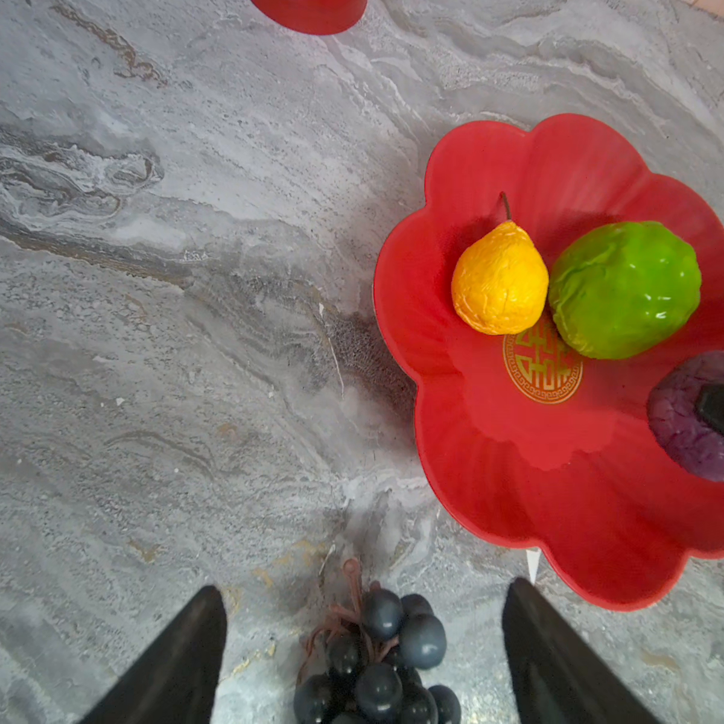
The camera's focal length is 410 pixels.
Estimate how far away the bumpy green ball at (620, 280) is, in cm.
21.6
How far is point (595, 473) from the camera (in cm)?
24.9
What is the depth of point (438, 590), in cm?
21.8
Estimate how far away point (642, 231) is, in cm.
21.7
